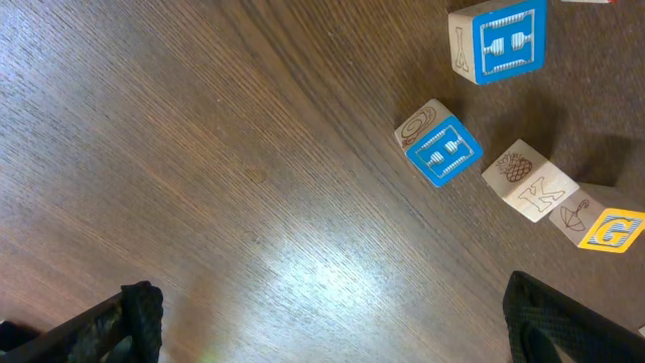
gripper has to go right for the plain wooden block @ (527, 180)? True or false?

True

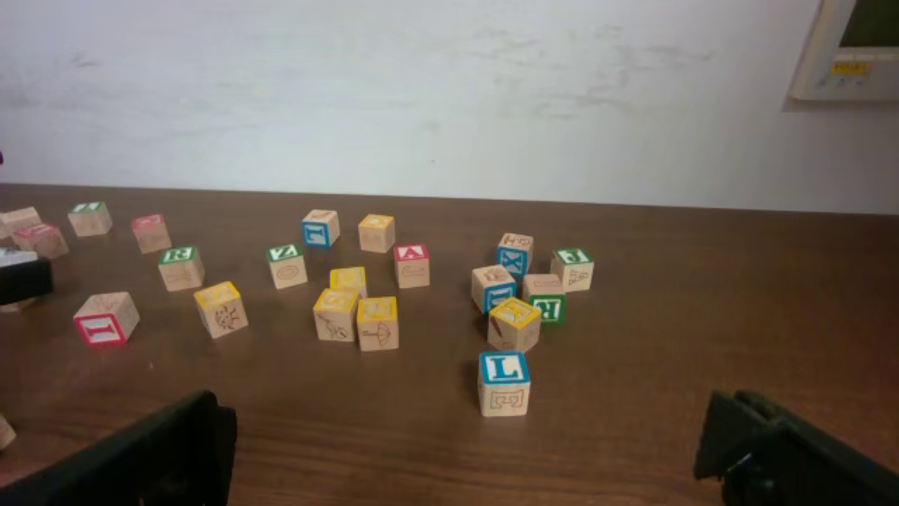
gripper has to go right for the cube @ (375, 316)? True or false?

False

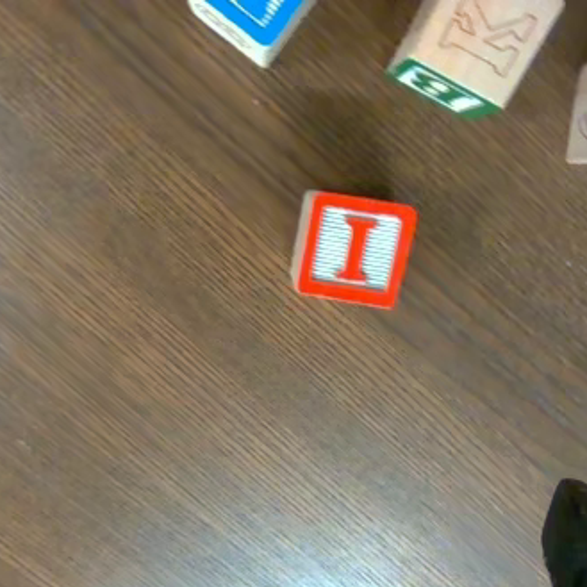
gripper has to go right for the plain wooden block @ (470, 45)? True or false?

True

